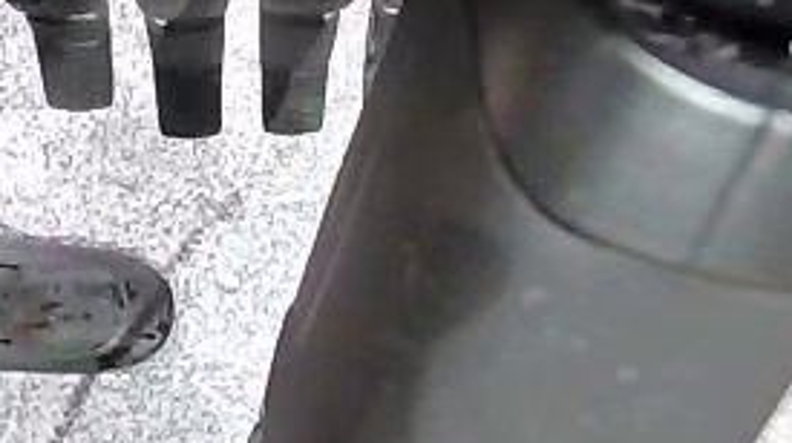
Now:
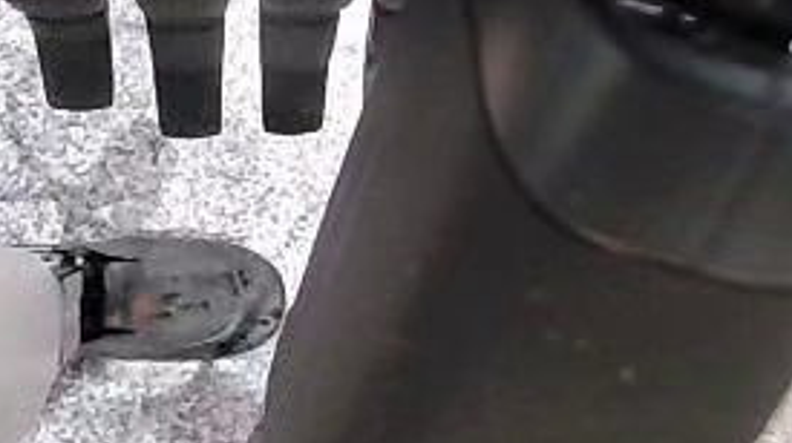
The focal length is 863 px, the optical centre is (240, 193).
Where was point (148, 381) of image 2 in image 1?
[25, 393]
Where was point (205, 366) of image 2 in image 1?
[87, 380]
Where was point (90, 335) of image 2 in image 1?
out of view
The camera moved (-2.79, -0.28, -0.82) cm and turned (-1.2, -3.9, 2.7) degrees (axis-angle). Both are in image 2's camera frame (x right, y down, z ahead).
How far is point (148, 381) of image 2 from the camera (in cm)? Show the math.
Same point in image 1: (25, 393)
Lens distortion: small
With the camera's turn undone = (25, 393) rotated by (1.2, 3.9, -2.7) degrees = (96, 380)
Disparity in x = 96 − 148 = -52 px
Pixels from centre = 96 − 240 = -144 px
Depth = (focal length × move right − pixels from centre × move ahead) / disparity = (863 × (-2.79) − (-144) × (-0.82)) / (-52) = (-2407.77 − 118.08) / (-52) = -2525.85 / (-52) = 48.6 cm
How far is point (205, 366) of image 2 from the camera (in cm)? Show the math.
Same point in image 1: (87, 380)
Lens distortion: small
With the camera's turn undone = (87, 380) rotated by (1.2, 3.9, -2.7) degrees = (156, 365)
Disparity in x = 156 − 205 = -49 px
Pixels from centre = 156 − 240 = -84 px
Depth = (focal length × move right − pixels from centre × move ahead) / disparity = (863 × (-2.79) − (-84) × (-0.82)) / (-49) = (-2407.77 − 68.88) / (-49) = -2476.65 / (-49) = 50.5 cm
